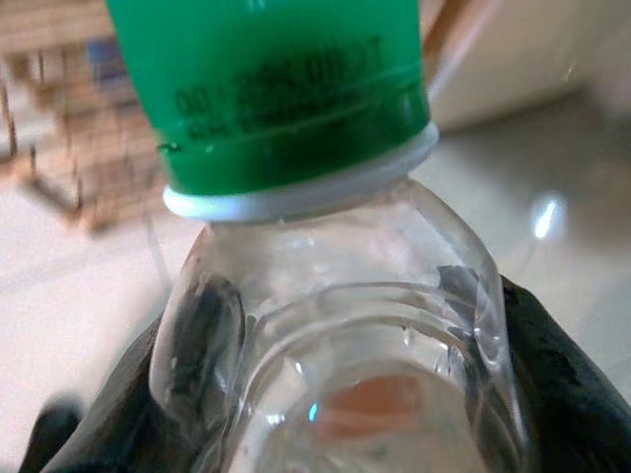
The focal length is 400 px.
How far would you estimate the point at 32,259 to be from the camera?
2.216ft

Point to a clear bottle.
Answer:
(326,326)

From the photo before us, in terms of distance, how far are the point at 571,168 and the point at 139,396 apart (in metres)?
1.018

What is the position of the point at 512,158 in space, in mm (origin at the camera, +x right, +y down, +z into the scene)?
(426, -163, 865)

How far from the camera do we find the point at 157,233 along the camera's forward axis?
0.716 m

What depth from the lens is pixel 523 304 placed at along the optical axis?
0.072m

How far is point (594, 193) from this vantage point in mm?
869

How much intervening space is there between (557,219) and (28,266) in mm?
1025

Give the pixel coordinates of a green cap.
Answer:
(275,89)

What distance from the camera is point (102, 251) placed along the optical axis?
694 mm

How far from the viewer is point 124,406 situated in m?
0.060

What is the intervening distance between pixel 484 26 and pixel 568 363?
472 millimetres

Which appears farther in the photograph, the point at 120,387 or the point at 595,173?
the point at 595,173

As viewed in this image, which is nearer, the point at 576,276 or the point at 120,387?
the point at 120,387

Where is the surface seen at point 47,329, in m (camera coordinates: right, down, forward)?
(-0.444, 0.160, 0.650)

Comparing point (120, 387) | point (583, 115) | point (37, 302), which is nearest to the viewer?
point (120, 387)

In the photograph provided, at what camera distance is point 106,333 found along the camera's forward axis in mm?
664

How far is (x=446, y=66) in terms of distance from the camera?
19.67 inches
